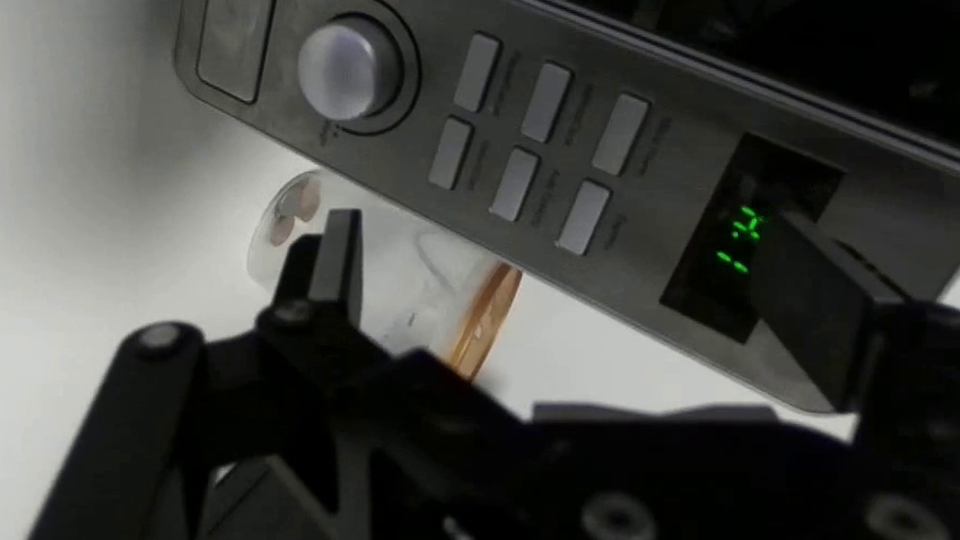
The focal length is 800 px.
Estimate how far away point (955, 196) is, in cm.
17.8
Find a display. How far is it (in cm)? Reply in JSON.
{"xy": [731, 241], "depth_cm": 20.5}
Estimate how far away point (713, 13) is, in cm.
19.3
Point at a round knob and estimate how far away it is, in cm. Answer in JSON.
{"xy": [345, 71], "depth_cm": 23.7}
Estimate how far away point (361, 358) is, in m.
0.106
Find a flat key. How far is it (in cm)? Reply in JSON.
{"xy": [241, 8], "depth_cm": 26.2}
